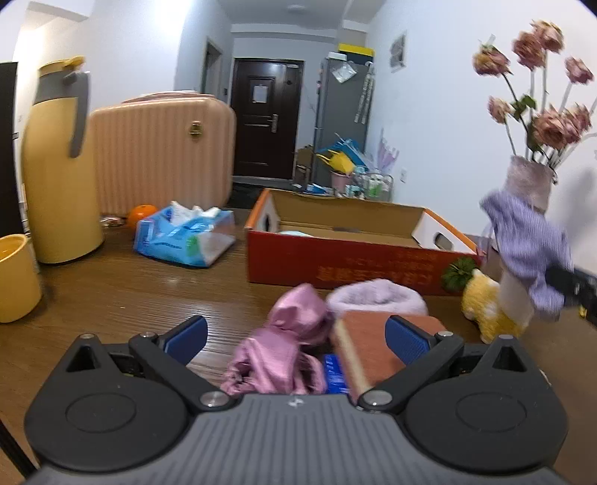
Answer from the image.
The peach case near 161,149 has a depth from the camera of 43.1 cm.
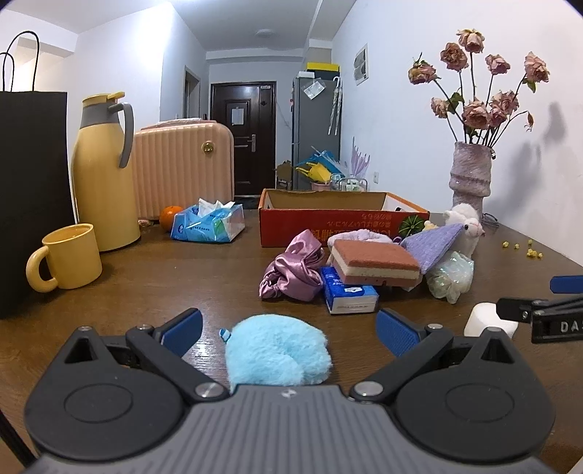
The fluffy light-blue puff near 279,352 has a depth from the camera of 19.6 cm.
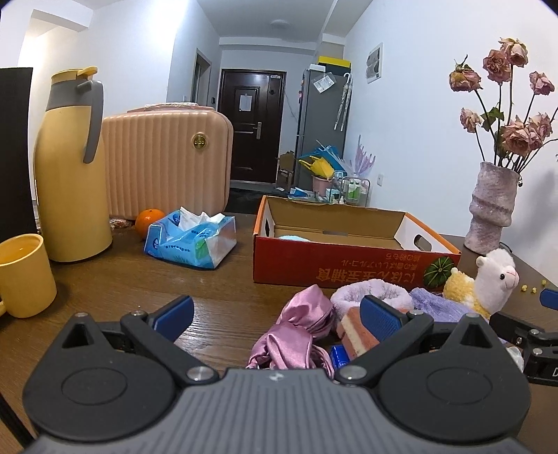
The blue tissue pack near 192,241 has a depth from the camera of 37.8 cm.
